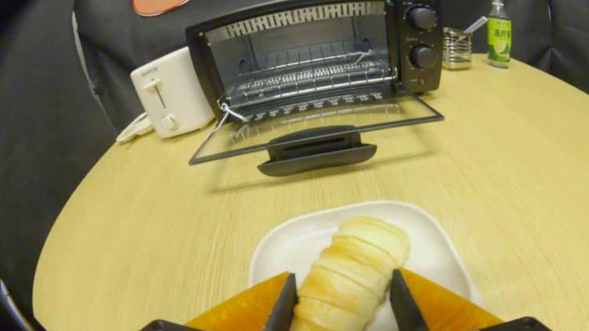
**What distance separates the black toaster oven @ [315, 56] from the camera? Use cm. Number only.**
49

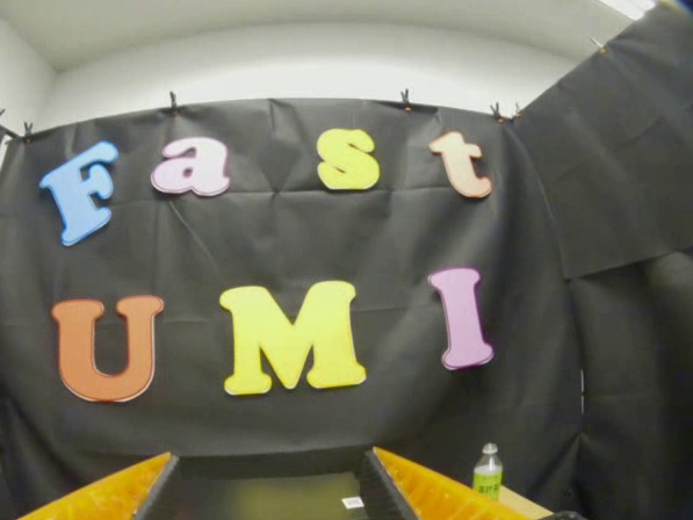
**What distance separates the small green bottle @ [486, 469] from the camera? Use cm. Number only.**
59

